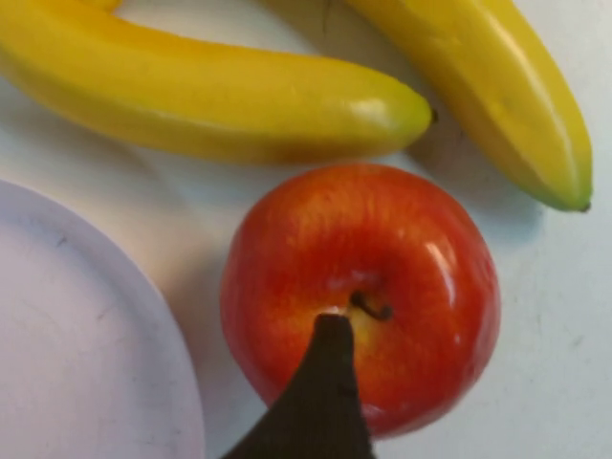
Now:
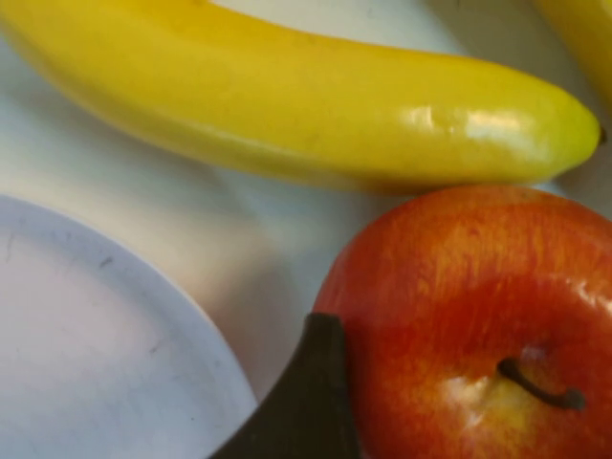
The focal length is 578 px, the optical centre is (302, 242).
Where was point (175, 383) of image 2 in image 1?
[119, 346]
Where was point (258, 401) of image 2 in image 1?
[191, 357]
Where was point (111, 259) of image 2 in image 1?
[66, 239]
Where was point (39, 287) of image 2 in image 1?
[6, 266]
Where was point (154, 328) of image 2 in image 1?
[101, 297]
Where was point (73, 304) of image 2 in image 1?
[33, 279]
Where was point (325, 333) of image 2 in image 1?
on the gripper
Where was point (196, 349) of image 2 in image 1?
[136, 313]
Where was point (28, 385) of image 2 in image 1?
out of view
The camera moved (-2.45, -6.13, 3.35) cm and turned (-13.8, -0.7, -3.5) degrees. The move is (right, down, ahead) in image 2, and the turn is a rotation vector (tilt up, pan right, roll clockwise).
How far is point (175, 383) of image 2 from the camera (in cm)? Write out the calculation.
Match in image 1: (119, 346)
Lens distortion: small
With the camera's turn undone = (119, 346) rotated by (13.8, 0.7, 3.5) degrees = (127, 195)
Disparity in y = 195 - 383 = -188 px
Pixels from centre = 195 - 242 = -47 px
Depth = (focal length * move down - pixels from centre * move ahead) / disparity = (578 * (-6.13) - (-47) * 3.35) / (-188) = (-3543.14 - (-157.45)) / (-188) = -3385.69 / (-188) = 18.0 cm
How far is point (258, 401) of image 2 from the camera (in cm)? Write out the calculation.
Match in image 1: (191, 357)
Lens distortion: small
With the camera's turn undone = (191, 357) rotated by (13.8, 0.7, 3.5) degrees = (198, 210)
Disparity in y = 210 - 401 = -191 px
Pixels from centre = 210 - 242 = -32 px
Depth = (focal length * move down - pixels from centre * move ahead) / disparity = (578 * (-6.13) - (-32) * 3.35) / (-191) = (-3543.14 - (-107.2)) / (-191) = -3435.94 / (-191) = 18.0 cm
